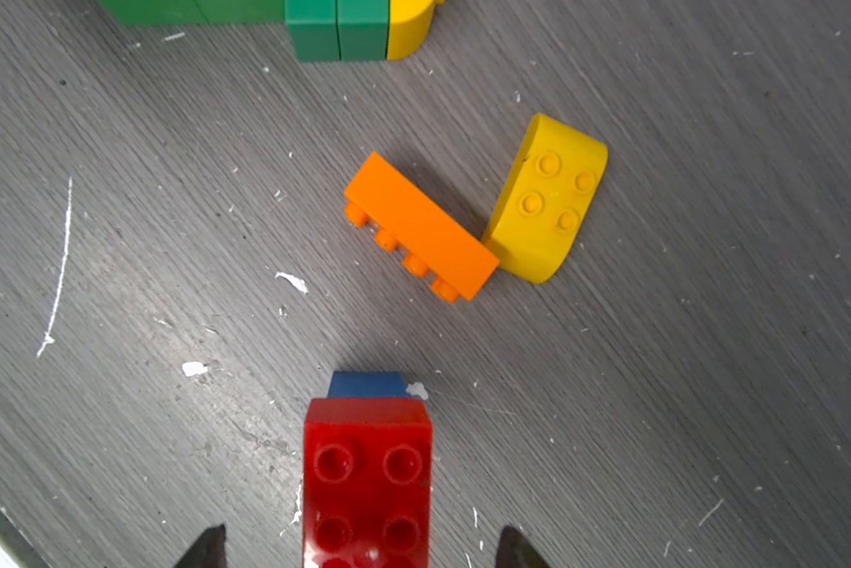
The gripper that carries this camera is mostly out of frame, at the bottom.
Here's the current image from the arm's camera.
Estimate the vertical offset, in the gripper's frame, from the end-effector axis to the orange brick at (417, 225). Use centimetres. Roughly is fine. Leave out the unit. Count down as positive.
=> -4
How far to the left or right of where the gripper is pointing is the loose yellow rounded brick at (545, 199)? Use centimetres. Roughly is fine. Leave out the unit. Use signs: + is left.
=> -7
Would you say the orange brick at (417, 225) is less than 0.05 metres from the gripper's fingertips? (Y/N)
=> N
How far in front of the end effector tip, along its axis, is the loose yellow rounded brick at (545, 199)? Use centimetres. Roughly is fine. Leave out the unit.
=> 11
